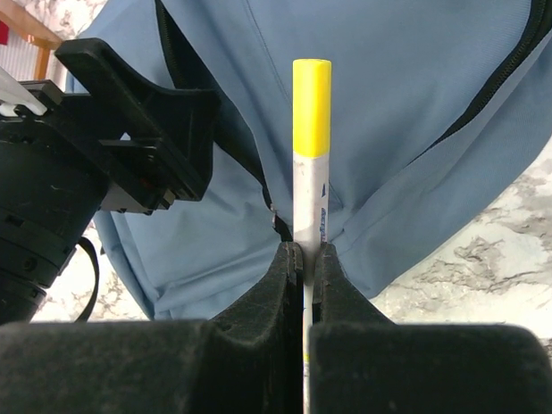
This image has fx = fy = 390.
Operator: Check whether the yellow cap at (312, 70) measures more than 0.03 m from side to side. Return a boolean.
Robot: False
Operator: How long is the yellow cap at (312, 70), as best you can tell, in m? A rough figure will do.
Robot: 0.03 m or so.
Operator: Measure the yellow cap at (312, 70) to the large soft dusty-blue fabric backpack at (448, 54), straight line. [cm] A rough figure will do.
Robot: Around 16 cm, point to point.
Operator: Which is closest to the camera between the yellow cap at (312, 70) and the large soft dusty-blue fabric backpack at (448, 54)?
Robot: The yellow cap is closer to the camera.
